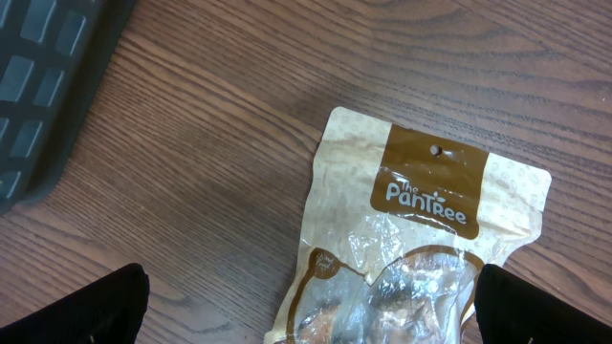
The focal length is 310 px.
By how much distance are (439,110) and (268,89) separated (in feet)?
0.404

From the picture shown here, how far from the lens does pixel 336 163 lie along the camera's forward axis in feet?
0.697

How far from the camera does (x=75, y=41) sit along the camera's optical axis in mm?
193

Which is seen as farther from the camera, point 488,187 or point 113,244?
point 113,244

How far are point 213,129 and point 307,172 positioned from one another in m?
0.078

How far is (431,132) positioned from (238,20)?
163 mm

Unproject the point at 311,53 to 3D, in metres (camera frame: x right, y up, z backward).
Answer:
(0.003, 0.086, -0.225)

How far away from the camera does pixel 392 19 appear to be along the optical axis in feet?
0.717

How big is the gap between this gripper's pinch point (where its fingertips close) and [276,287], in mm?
148

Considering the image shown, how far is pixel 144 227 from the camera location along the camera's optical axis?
9.52 inches

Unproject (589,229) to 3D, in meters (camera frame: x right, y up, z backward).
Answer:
(0.192, -0.039, -0.209)

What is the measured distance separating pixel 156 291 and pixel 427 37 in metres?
0.278

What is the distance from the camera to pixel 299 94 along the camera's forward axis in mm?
227

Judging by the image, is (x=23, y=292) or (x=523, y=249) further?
(x=23, y=292)

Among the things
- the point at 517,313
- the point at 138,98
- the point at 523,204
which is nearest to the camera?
the point at 517,313

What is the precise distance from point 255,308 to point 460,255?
150 mm

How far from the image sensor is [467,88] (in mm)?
215

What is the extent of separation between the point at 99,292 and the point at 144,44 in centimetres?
22.1

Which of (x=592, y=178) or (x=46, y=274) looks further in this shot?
(x=46, y=274)

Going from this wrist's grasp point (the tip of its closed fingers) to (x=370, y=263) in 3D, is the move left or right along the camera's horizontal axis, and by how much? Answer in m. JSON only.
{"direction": "right", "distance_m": 0.042}

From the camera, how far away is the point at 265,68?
0.229 meters

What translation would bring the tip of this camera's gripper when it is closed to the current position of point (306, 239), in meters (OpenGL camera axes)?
(0.001, -0.014, -0.130)

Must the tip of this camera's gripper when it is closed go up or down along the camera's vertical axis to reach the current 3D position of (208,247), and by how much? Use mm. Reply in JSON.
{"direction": "down", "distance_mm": 24}

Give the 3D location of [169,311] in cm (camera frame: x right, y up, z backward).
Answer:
(-10.8, -10.8, -24.2)

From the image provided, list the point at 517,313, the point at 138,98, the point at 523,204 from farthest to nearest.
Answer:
the point at 138,98, the point at 523,204, the point at 517,313

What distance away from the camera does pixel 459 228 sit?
0.193 m

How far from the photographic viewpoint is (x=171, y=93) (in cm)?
23.7
